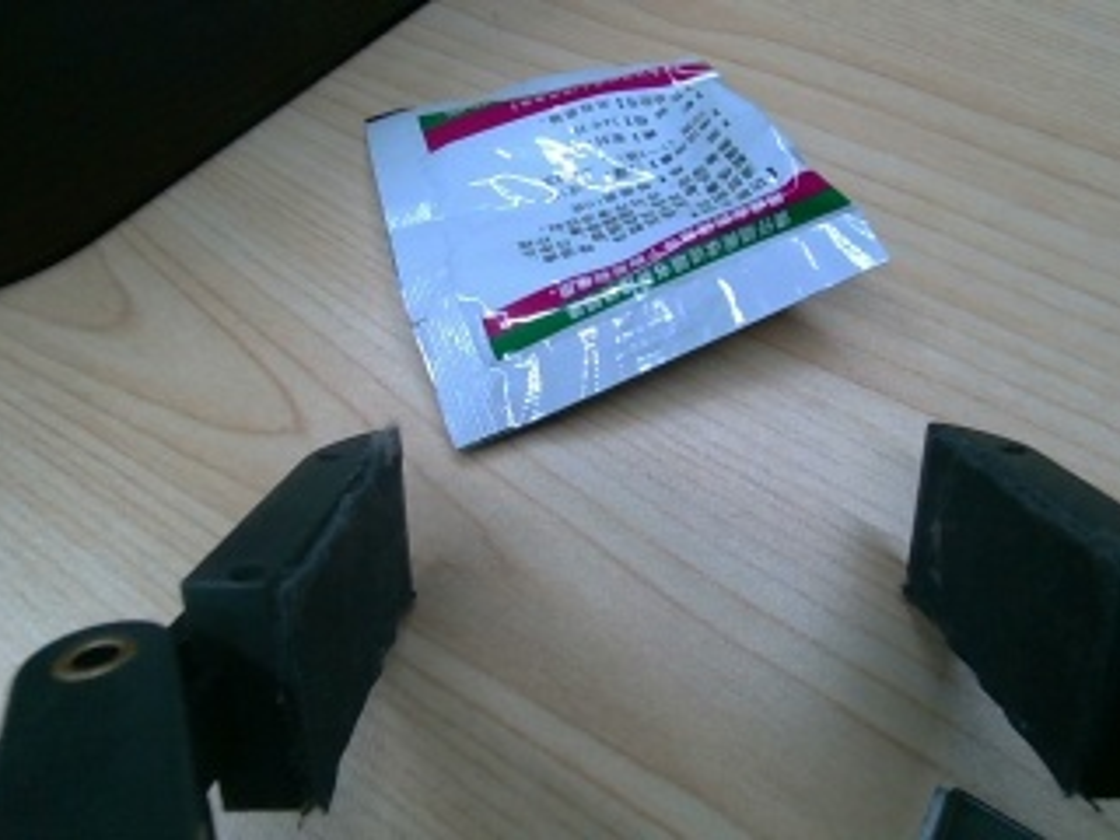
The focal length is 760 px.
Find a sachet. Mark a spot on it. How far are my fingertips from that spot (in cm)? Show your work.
Where the fingertips would meet: at (657, 464), depth ≈ 11.2 cm
Sachet: at (610, 211), depth ≈ 12.5 cm
Ahead = object depth - fingertip depth = 12.5 - 11.2 = 1.3 cm
Right of the fingertips ≈ -0.7 cm
Down from the fingertips ≈ -4.1 cm
Straight-line distance = √(ahead² + right² + down²) = √(1.3² + (-0.7)² + (-4.1)²) = 4.4 cm
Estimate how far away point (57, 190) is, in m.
0.13
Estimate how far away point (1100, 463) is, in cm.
11.4
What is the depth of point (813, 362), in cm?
12.3
